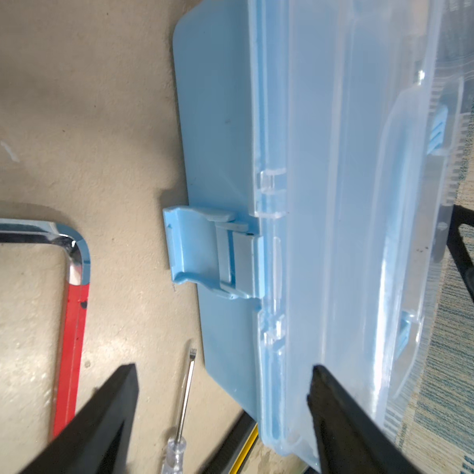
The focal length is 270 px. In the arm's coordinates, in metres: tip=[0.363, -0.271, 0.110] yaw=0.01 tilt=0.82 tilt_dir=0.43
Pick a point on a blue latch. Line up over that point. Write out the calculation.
Blue latch: pixel (214, 251)
Going straight down, the gripper lands at: (110, 300)
Gap right in the image ≈ 0.038 m
Gap up in the image ≈ 0.031 m
Image right, in the arm's axes = (cos(yaw), sin(yaw)) = (cos(0.01), sin(0.01)) = (1.000, 0.010)
Image up, in the arm's axes = (-sin(yaw), cos(yaw)) = (-0.010, 1.000)
Move = gap right × image right + gap up × image up = 0.038 × (1.000, 0.010) + 0.031 × (-0.010, 1.000) = (0.038, 0.031) m
Target = tip + move = (0.363, -0.271) + (0.038, 0.031) = (0.401, -0.240) m
Length of the move = √(0.038² + 0.031²) = 0.049 m
Already lined up (within 0.02 m)? 0.049 ≥ 0.02, so no
